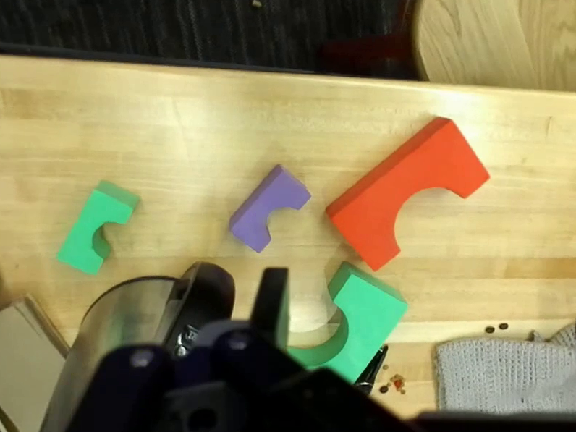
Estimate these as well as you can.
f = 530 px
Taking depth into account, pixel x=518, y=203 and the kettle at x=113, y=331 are 43.5 centimetres apart.
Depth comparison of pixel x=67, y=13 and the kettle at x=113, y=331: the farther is pixel x=67, y=13.
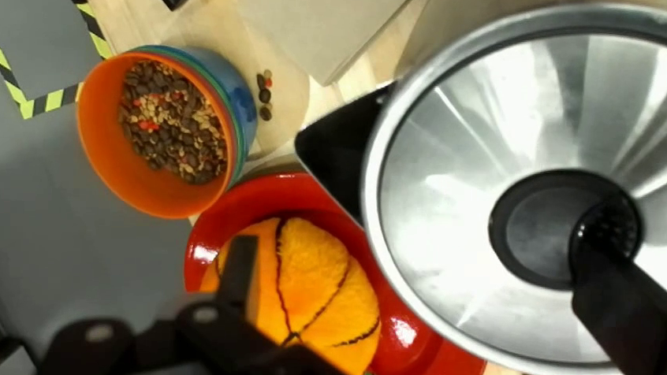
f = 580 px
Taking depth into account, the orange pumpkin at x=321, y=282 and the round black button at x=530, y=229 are 24.2 centimetres apart.
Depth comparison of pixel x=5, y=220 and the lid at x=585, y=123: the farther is pixel x=5, y=220.
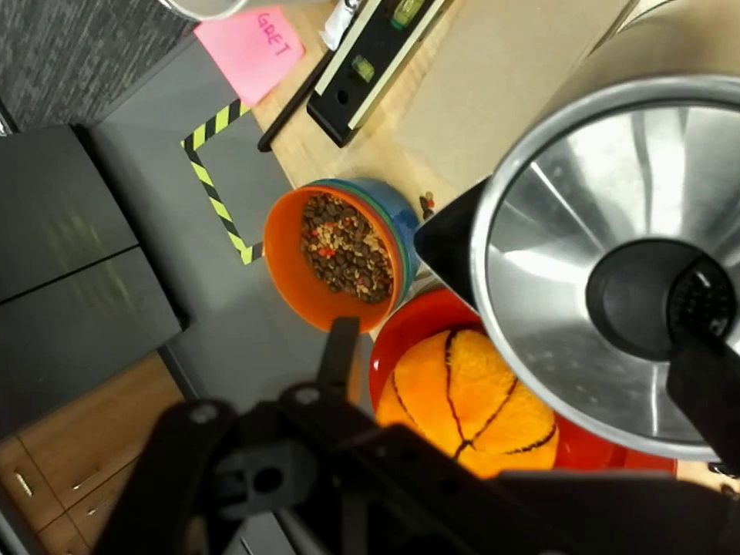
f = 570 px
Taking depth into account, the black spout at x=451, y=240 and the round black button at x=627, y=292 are 6.6 centimetres apart.
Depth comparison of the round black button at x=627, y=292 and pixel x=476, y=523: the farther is the round black button at x=627, y=292.
